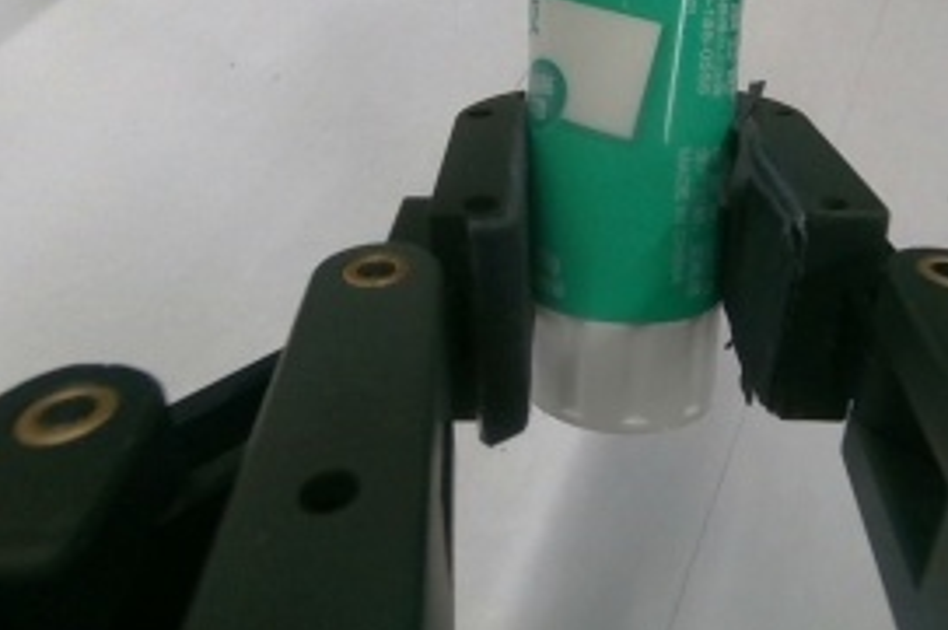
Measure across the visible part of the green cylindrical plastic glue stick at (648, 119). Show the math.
Real span ≈ 2.4 cm
Opposite edges: (531, 118), (727, 121)
Apparent span = √((727 − 531)² + (121 − 118)²) = 196 px
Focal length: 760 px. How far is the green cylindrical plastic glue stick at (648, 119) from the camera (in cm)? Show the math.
Distance = focal length × real span ÷ apparent span = 760 × 2.4 ÷ 196 = 9.3 cm
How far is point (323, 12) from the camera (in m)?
0.23
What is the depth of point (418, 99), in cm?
21.8
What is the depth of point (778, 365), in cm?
8.4
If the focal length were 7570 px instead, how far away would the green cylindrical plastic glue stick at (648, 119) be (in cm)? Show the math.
Distance = focal length × real span ÷ apparent span = 7570 × 2.4 ÷ 196 = 92.7 cm
